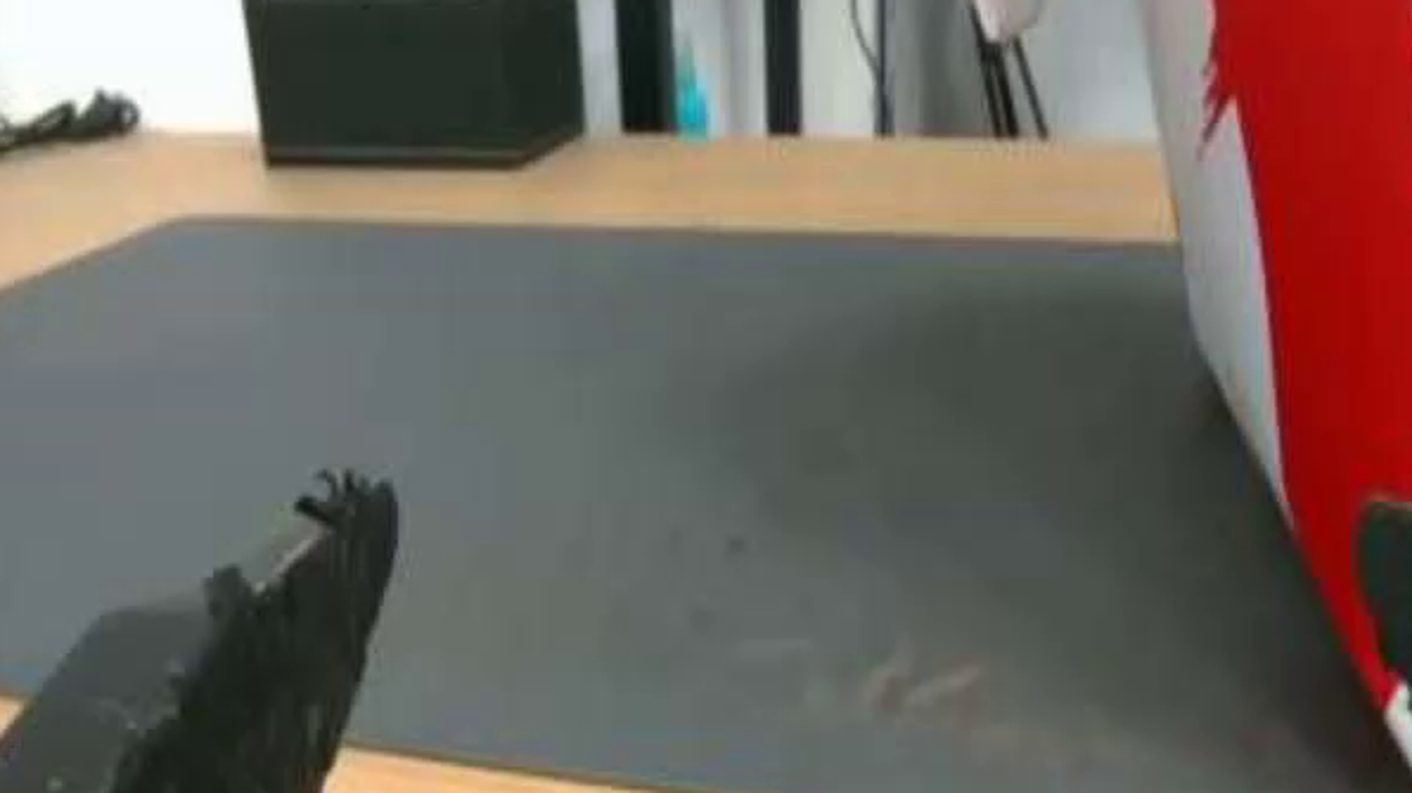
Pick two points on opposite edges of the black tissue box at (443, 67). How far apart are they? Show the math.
Actual size: about 22.7 cm
Edge pixels: (255, 74), (579, 62)
Size in pixels = sqrt((579 - 255)^2 + (74 - 62)^2) = 324 px
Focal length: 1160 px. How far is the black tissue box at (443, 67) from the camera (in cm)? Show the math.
Depth = focal length * actual size / size in pixels = 1160 * 22.7 / 324 = 81.3 cm
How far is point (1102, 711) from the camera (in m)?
0.290
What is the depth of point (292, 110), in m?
0.822
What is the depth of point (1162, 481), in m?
0.382
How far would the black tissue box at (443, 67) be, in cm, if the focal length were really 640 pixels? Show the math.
Depth = focal length * actual size / size in pixels = 640 * 22.7 / 324 = 44.8 cm
